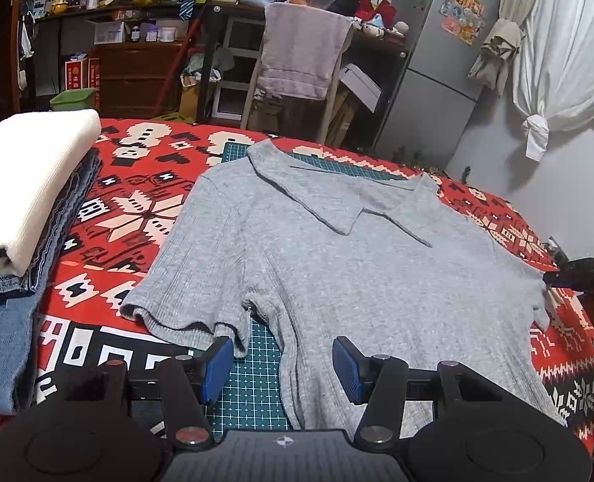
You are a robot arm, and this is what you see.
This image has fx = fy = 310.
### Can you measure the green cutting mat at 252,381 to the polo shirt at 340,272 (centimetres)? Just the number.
13.3

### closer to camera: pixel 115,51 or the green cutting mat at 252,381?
green cutting mat at 252,381

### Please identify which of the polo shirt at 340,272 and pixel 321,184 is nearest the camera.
polo shirt at 340,272

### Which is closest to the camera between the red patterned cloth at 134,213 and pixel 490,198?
red patterned cloth at 134,213

